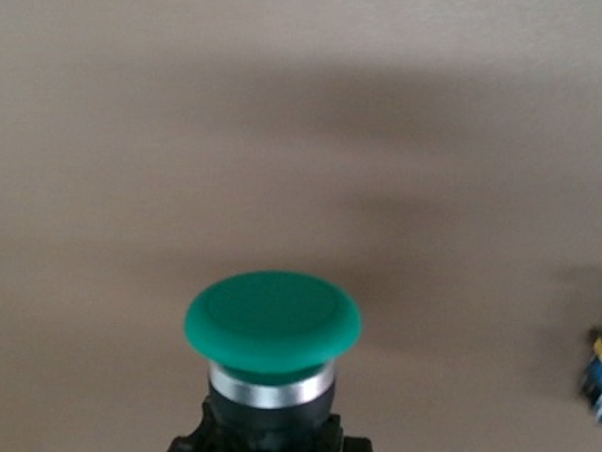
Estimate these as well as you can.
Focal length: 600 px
From the viewpoint of this photo, the spot at 223,374 is 13 centimeters away.
Out of the spot at 513,252 and the spot at 47,338, closest to the camera is the spot at 513,252.
Relative to the camera, the spot at 380,283 sits at a depth of 32 centimeters.
